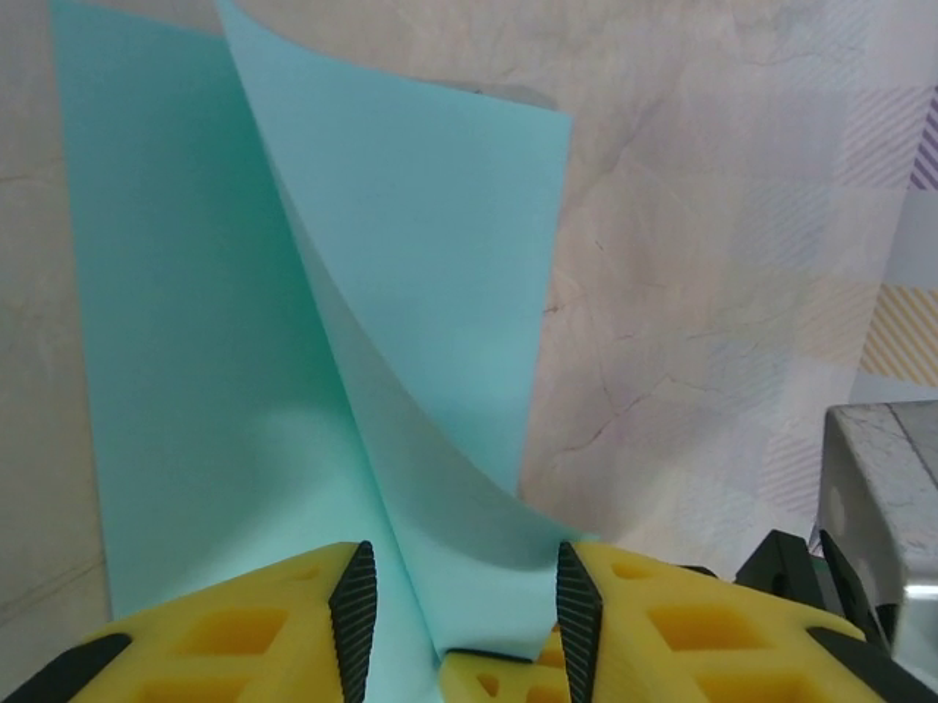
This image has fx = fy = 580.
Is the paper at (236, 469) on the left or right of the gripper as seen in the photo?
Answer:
left
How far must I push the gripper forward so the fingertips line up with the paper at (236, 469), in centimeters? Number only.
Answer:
0.9
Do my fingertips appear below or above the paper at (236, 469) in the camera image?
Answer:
below
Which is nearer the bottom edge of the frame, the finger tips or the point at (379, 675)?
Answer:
the point at (379, 675)
